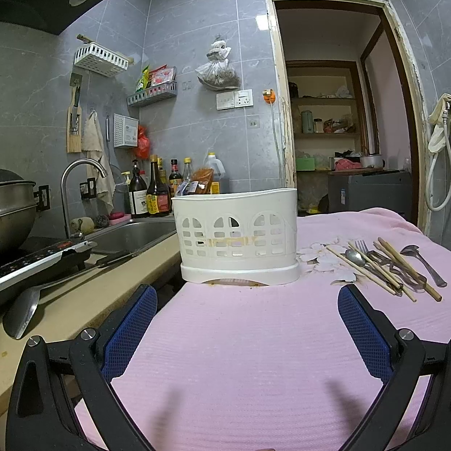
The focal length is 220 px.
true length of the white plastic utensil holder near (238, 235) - 174 millimeters
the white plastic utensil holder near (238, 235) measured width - 118 millimeters
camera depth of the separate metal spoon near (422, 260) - 292 millimeters
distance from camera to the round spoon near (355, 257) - 353 millimeters
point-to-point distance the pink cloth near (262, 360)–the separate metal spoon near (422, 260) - 323 millimeters
